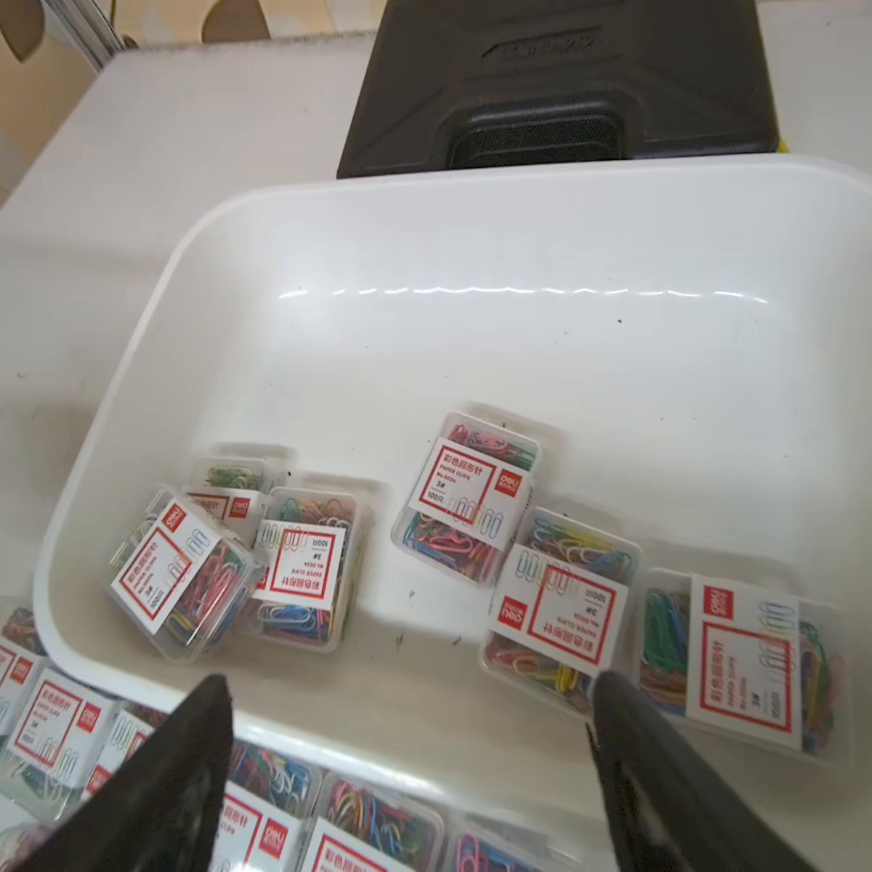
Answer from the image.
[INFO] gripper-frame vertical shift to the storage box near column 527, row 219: up by 2.6 inches
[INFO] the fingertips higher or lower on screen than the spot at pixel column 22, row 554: lower
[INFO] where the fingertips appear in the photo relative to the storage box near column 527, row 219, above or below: below
